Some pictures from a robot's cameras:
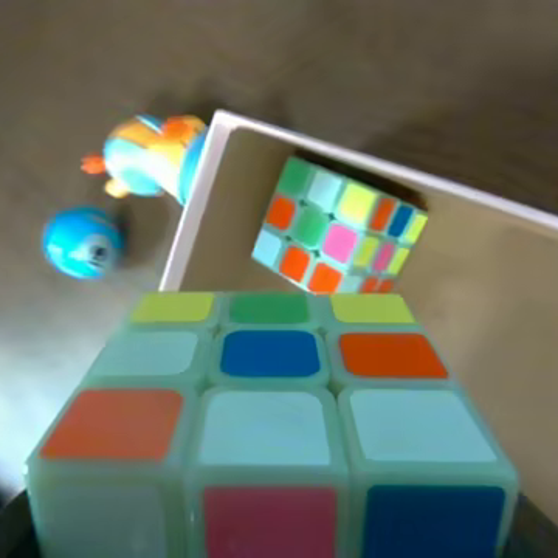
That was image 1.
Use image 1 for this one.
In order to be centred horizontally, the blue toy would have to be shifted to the right.
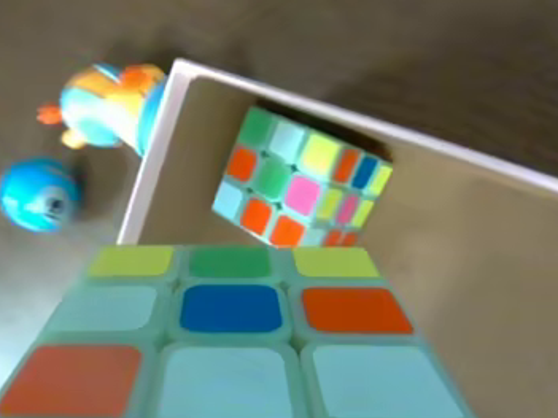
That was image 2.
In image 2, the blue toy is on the left.
